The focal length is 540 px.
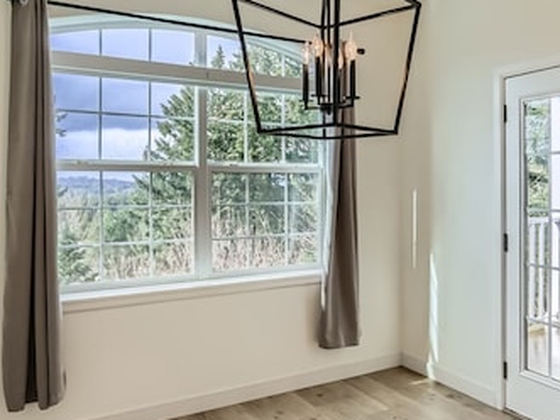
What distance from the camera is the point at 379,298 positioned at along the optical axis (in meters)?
4.21

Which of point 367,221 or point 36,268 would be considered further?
point 367,221

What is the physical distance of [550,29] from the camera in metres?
2.86

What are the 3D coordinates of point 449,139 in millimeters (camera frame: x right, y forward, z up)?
(1198, 3684, 496)

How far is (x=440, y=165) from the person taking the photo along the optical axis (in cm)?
378

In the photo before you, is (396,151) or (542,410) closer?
(542,410)

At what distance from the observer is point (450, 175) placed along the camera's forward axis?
368cm

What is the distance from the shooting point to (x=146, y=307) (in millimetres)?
3484

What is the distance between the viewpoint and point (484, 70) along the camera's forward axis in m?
3.33

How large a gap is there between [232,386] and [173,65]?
6.99 feet

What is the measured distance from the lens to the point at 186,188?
373 cm

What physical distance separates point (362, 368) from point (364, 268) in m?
0.76

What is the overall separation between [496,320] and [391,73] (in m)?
2.01

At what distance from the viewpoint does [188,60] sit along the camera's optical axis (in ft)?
12.2

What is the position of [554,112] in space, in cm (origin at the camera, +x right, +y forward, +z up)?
(157, 289, 56)

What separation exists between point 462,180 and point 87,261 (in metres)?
2.44

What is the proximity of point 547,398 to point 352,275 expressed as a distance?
1510 millimetres

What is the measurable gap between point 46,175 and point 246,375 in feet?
5.81

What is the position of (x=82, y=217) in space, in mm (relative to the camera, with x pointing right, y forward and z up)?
(-1151, 3474, -41)

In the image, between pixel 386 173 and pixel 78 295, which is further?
pixel 386 173

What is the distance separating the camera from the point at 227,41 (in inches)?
150
